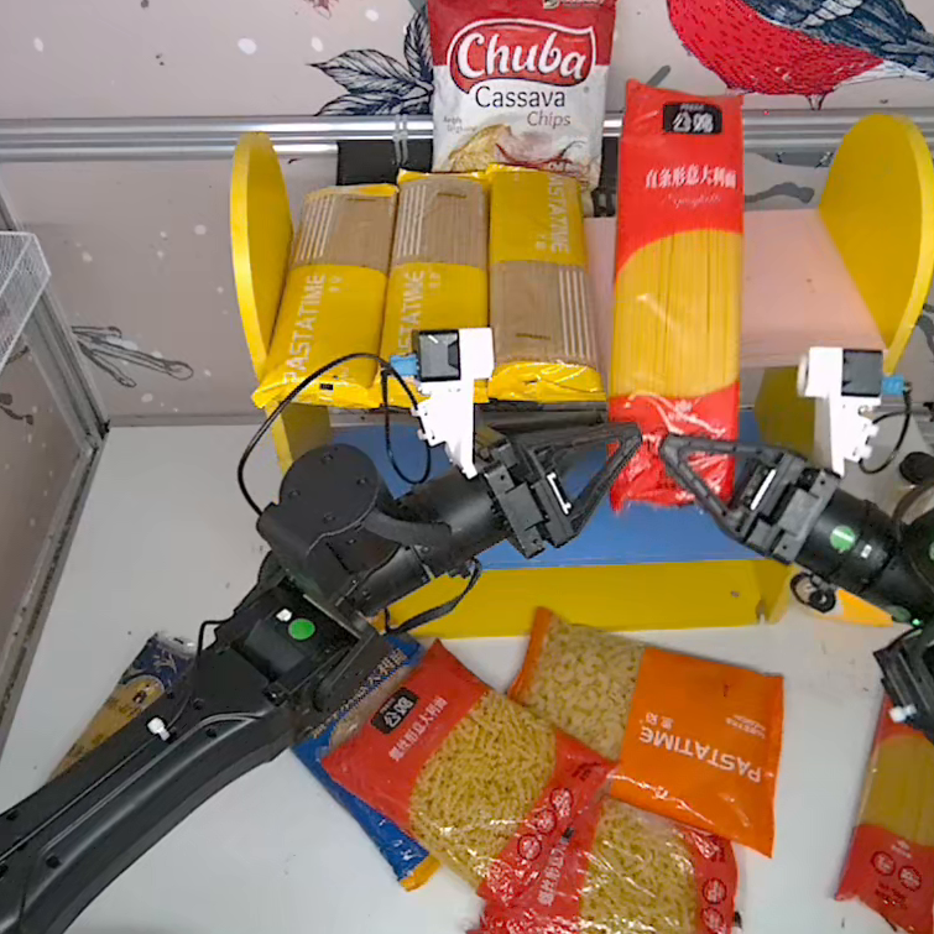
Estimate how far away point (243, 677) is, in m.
0.509
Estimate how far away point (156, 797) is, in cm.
45.9
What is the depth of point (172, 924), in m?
0.828
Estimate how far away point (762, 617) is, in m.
1.025
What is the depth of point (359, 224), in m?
0.796
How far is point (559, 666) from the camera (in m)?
0.946
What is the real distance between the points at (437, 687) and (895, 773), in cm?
46.3
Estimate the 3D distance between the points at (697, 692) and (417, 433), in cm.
51.7
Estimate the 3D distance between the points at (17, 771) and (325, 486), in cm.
65.0
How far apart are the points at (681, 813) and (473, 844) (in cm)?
20.8
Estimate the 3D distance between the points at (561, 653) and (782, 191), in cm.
58.4
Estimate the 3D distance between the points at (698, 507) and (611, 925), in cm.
40.4
